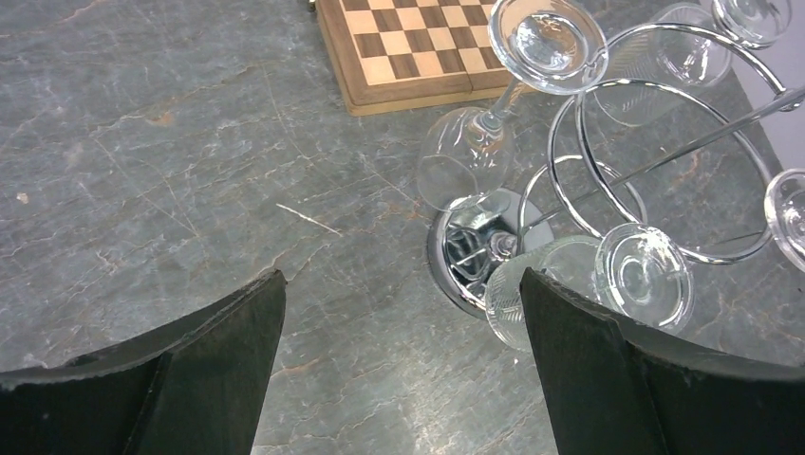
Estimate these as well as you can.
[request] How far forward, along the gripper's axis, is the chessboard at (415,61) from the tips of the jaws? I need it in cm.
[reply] In the pointing direction, the distance still to close between the jaws and the chessboard at (415,61) is 35.7 cm.
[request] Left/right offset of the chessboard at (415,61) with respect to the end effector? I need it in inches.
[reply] The left/right gap between the gripper fingers and the chessboard at (415,61) measures 0.4 in right.
